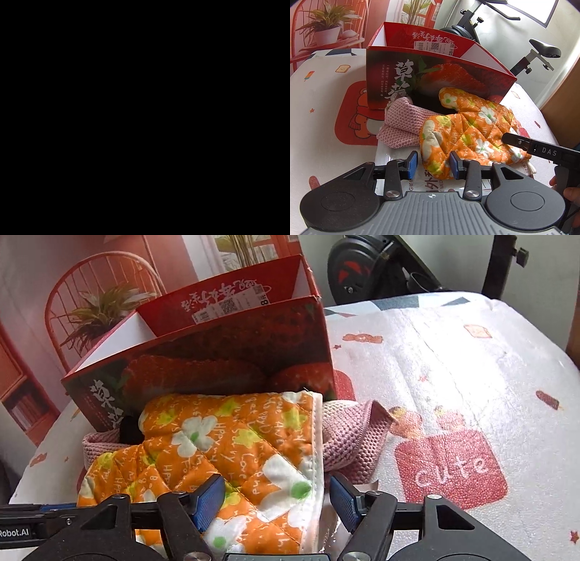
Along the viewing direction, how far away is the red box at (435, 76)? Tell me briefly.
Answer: The red box at (435, 76) appears at a camera distance of 21.6 centimetres.
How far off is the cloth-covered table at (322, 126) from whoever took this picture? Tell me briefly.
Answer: The cloth-covered table at (322, 126) has a depth from the camera of 19.0 centimetres.
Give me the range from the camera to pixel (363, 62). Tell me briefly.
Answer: Pixel (363, 62) is at a depth of 34.6 centimetres.
